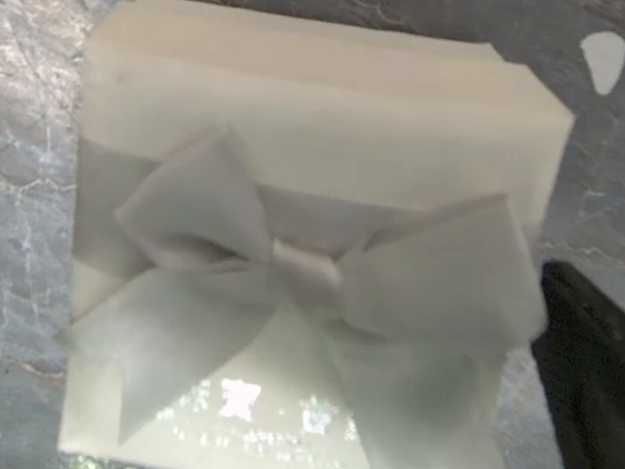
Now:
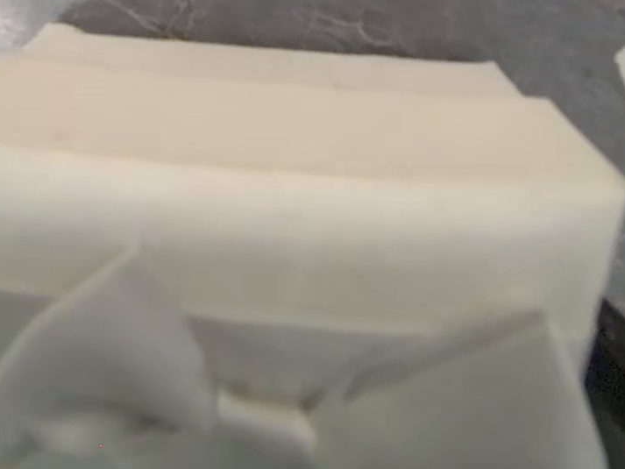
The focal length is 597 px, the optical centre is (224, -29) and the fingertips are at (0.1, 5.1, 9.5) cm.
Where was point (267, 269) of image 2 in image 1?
[312, 155]
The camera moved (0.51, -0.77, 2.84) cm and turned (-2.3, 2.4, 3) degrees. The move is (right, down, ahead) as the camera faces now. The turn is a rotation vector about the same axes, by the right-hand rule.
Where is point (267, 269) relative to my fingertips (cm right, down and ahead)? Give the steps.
In image 1: (312, 155)
Lens distortion: small
Without the rotation = (312, 155) rotated by (2.3, -2.4, -3) degrees = (294, 124)
Parallax in y = 124 − 269 = -145 px
Pixels from centre = 124 − (-29) = 153 px
Depth = (focal length × move down − pixels from centre × move ahead) ÷ parallax = (597 × (-0.77) − 153 × 2.84) ÷ (-145) = (-459.69 − 434.52) ÷ (-145) = -894.21 ÷ (-145) = 6.2 cm
Right of the camera ≈ 0.4 cm
Down from the camera ≈ 2.9 cm
From the fingertips = (right, down, depth) − fingertips = (0.4, 2.9, 6.2) − (0.1, 5.1, 9.5) = (0.3, -2.2, -3.3) cm
If I closed now, would that point be between the fingertips? no
